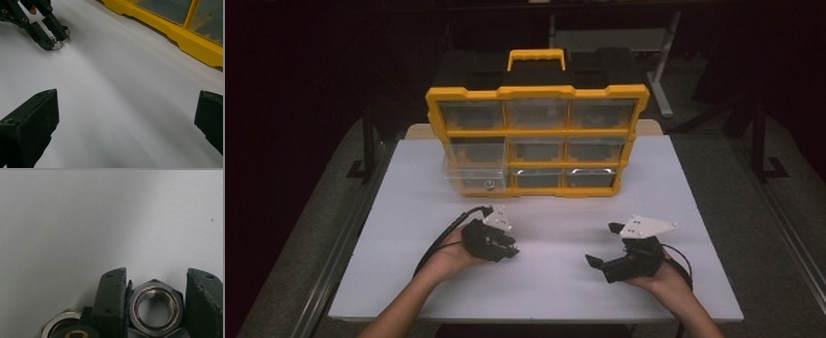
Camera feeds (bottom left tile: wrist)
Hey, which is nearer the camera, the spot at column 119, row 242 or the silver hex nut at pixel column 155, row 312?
I'd say the silver hex nut at pixel column 155, row 312.
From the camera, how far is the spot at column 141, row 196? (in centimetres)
Maybe 12.9 cm.
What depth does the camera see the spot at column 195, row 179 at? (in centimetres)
Its depth is about 13.2 cm.
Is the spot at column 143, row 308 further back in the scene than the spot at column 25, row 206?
No.
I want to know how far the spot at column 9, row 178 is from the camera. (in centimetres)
It's about 13.6 cm away.
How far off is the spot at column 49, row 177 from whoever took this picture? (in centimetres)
Roughly 13.5 cm.
